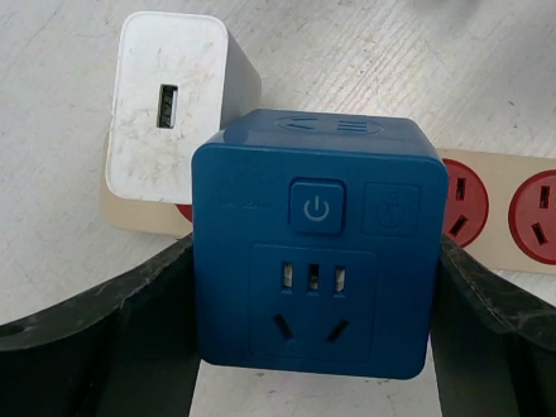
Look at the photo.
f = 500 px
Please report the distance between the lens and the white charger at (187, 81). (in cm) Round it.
14 cm

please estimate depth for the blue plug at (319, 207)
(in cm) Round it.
11 cm

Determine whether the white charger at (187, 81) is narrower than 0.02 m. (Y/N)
N

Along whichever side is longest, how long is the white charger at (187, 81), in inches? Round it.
2 in

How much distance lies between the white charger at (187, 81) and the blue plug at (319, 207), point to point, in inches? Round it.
2 in

